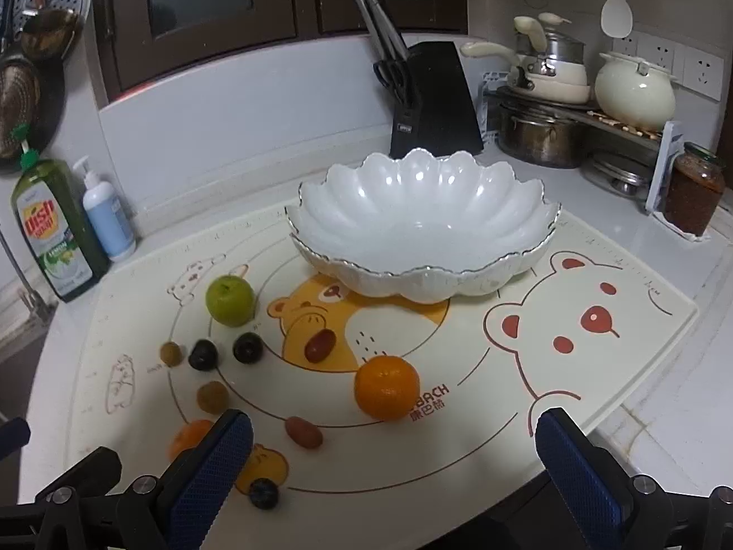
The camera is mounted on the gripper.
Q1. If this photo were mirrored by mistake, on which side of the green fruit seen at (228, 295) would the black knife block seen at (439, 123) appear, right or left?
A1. Left.

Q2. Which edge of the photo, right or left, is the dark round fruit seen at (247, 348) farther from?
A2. Right.

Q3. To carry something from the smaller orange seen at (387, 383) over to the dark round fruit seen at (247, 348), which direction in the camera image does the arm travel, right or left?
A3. Left.

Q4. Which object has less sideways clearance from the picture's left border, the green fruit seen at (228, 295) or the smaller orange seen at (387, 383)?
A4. The green fruit.

